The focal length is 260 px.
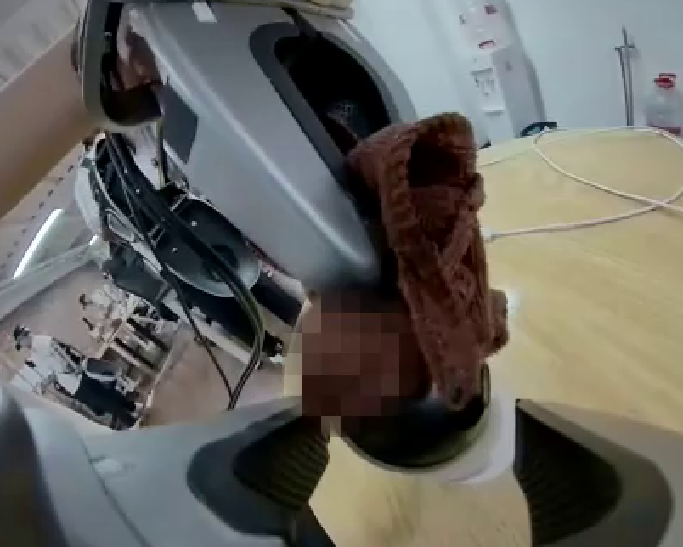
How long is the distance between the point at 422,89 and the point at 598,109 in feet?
4.325

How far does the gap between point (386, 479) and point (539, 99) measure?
2.071m

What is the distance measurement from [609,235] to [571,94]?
1.774 metres

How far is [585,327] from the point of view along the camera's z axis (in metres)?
0.114

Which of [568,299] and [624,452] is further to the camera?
[568,299]

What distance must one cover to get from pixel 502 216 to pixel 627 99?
1.704m

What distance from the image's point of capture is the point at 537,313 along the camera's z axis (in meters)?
0.145

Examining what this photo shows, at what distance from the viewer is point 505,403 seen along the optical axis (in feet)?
0.404

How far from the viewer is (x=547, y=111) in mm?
1171

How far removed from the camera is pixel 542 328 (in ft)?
0.442

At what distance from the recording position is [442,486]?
0.115 metres

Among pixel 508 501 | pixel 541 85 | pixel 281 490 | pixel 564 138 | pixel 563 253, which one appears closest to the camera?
pixel 281 490

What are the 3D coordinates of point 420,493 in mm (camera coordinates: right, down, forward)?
(38, 132, 120)

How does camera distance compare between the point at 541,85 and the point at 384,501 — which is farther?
the point at 541,85

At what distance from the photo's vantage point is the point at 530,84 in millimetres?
1120

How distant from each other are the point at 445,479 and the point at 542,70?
2.004m

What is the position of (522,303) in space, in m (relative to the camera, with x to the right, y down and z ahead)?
(0.133, 0.023, 0.158)

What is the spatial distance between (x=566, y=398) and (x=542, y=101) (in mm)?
1986

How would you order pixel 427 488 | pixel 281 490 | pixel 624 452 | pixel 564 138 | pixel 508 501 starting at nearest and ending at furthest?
1. pixel 624 452
2. pixel 281 490
3. pixel 508 501
4. pixel 427 488
5. pixel 564 138

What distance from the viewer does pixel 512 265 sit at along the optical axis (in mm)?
187

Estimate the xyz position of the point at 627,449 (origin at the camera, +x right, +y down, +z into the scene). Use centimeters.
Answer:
(4.7, 3.3, 2.1)

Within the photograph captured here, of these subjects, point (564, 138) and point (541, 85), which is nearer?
point (564, 138)

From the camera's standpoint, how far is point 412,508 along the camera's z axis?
4.60 inches
